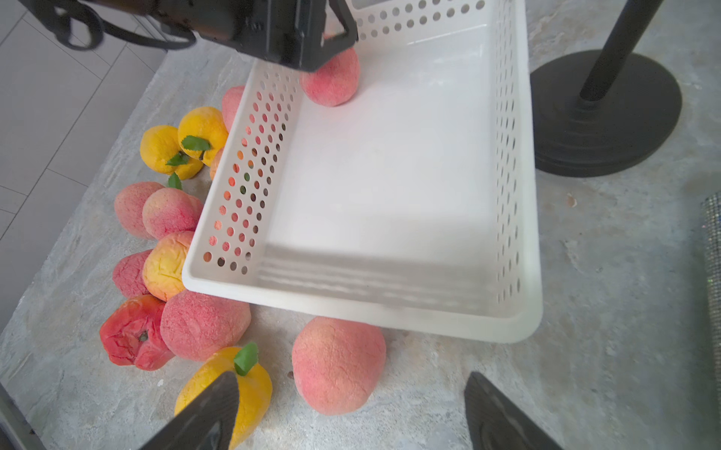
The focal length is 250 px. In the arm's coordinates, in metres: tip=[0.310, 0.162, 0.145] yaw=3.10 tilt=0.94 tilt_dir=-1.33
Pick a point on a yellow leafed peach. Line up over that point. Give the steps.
Yellow leafed peach: at (255, 392)
Where the gripper would land: (407, 370)
Offset right in the image: about -0.121 m
Offset up in the image: about -0.017 m
Image right, in the arm's axes = (cos(yaw), sin(yaw)) = (cos(3.10), sin(3.10)) = (-0.999, 0.042)
Image up, in the arm's axes = (-sin(yaw), cos(yaw)) = (-0.042, -0.999)
Move = offset right * image right + offset up * image up = -0.121 * (-0.999, 0.042) + (-0.017) * (-0.042, -0.999) = (0.122, 0.012) m
Goal = tip + move = (0.310, 0.162) + (0.122, 0.012) = (0.432, 0.174) m
Length of the move = sqrt(0.122^2 + 0.012^2) = 0.123 m
Lined up before moving (within 0.02 m)? 0.123 >= 0.02, so no
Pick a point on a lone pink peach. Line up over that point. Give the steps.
Lone pink peach: at (337, 366)
Where the gripper would land: (407, 370)
Offset right in the image: about -0.038 m
Offset up in the image: about 0.003 m
Image right, in the arm's axes = (cos(yaw), sin(yaw)) = (cos(3.10), sin(3.10)) = (-0.999, 0.042)
Image up, in the arm's axes = (-sin(yaw), cos(yaw)) = (-0.042, -0.999)
Move = offset right * image right + offset up * image up = -0.038 * (-0.999, 0.042) + 0.003 * (-0.042, -0.999) = (0.038, -0.005) m
Goal = tip + move = (0.310, 0.162) + (0.038, -0.005) = (0.348, 0.157) m
Length of the move = sqrt(0.038^2 + (-0.005)^2) = 0.038 m
Lined up before moving (within 0.02 m)? 0.038 >= 0.02, so no
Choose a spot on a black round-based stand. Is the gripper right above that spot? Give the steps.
Black round-based stand: at (609, 117)
Where the gripper would land: (407, 370)
Offset right in the image: about 0.175 m
Offset up in the image: about 0.172 m
Image right, in the arm's axes = (cos(yaw), sin(yaw)) = (cos(3.10), sin(3.10)) = (-0.999, 0.042)
Image up, in the arm's axes = (-sin(yaw), cos(yaw)) = (-0.042, -0.999)
Move = offset right * image right + offset up * image up = 0.175 * (-0.999, 0.042) + 0.172 * (-0.042, -0.999) = (-0.182, -0.164) m
Goal = tip + move = (0.310, 0.162) + (-0.182, -0.164) = (0.128, -0.002) m
Length of the move = sqrt((-0.182)^2 + (-0.164)^2) = 0.245 m
Lined up (within 0.02 m)? 0.245 >= 0.02, so no
